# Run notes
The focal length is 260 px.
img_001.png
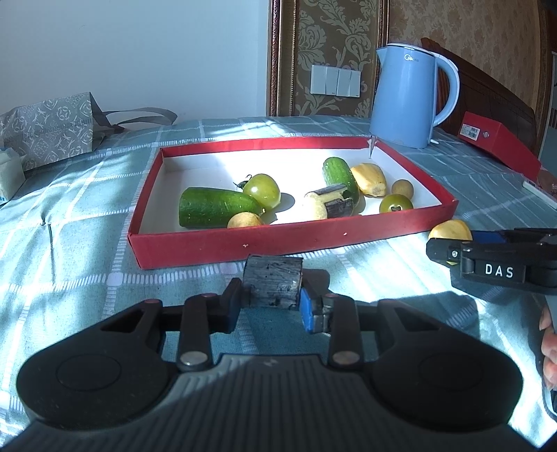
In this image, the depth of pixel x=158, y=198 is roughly 25.6 centimetres.
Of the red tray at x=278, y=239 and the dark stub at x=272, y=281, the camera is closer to the dark stub.
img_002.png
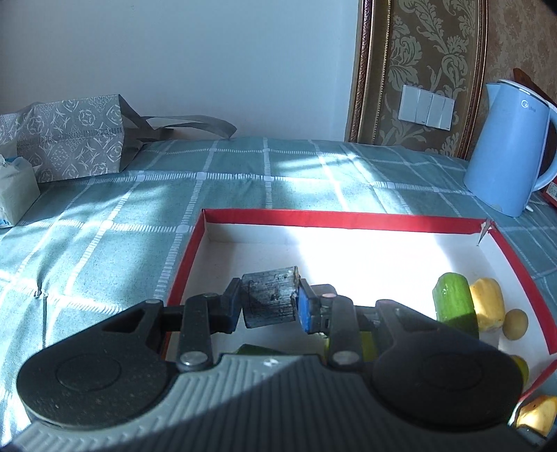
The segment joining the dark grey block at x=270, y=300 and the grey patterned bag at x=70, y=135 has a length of 39.3 centimetres.
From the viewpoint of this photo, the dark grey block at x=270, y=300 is 13.5 centimetres away.
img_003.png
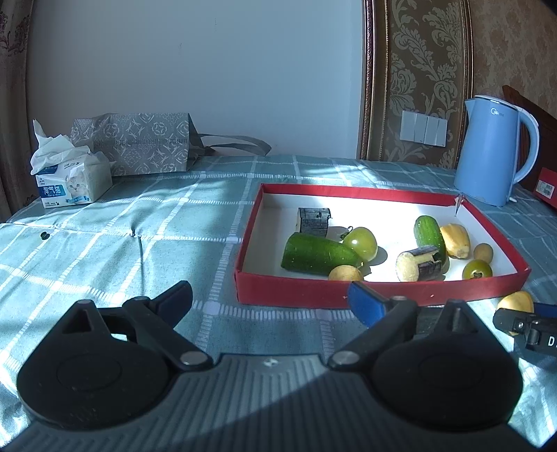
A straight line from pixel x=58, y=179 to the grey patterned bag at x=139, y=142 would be 18.4 centimetres long.
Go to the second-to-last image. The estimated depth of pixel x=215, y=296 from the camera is 10.0 centimetres.
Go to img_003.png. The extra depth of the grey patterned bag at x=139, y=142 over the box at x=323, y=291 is 27.8 centimetres.
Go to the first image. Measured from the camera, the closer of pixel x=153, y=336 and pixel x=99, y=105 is pixel x=153, y=336.
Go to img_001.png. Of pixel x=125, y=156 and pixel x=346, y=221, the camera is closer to pixel x=346, y=221.
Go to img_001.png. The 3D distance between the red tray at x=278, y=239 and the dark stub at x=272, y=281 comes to 5.4 centimetres.
